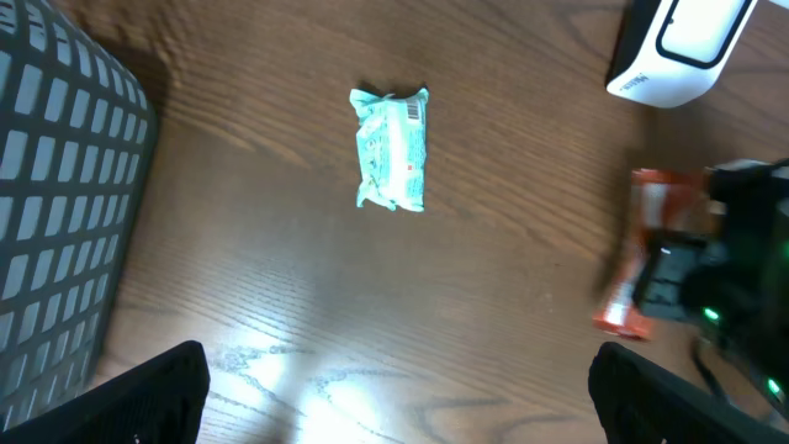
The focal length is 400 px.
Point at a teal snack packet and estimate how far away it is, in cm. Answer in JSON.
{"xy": [392, 119], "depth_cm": 38.4}
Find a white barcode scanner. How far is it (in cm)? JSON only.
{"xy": [681, 35], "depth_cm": 37.3}
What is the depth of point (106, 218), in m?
0.330
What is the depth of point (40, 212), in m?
0.243
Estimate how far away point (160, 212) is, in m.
0.405
